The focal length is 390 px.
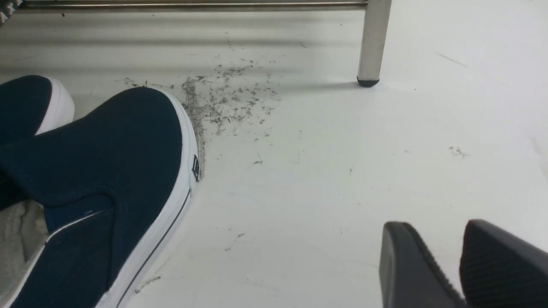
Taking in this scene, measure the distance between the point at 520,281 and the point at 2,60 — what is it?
21.12 inches

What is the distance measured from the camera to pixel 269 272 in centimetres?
24.2

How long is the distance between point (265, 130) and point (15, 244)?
196mm

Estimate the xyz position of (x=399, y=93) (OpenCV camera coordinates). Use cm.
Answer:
(11.2, -6.4, 37.1)

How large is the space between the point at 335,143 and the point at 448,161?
0.090m

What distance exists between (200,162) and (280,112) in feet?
0.298

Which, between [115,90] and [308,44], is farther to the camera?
[308,44]

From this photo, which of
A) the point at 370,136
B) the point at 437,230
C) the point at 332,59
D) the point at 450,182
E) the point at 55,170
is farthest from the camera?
the point at 332,59

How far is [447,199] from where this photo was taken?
0.278m

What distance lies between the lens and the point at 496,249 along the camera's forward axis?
94 mm

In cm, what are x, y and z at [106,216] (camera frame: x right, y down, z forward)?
(-9.7, 3.1, 21.5)

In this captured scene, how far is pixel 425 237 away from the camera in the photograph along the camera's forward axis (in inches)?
10.11

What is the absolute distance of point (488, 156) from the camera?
0.308 m

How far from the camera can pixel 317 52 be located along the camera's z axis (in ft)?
1.417

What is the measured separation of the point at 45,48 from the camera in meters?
0.462

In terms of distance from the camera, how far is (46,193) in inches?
7.46

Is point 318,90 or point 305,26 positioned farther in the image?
point 305,26

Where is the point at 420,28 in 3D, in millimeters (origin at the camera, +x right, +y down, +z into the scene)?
(165, -158, 464)

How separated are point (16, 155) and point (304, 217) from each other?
171 millimetres

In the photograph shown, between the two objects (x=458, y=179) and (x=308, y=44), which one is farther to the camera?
(x=308, y=44)

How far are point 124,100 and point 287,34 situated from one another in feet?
0.773

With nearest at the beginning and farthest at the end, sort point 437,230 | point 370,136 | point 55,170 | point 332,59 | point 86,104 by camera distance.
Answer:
point 55,170 → point 437,230 → point 370,136 → point 86,104 → point 332,59

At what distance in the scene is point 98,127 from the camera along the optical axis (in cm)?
25.4
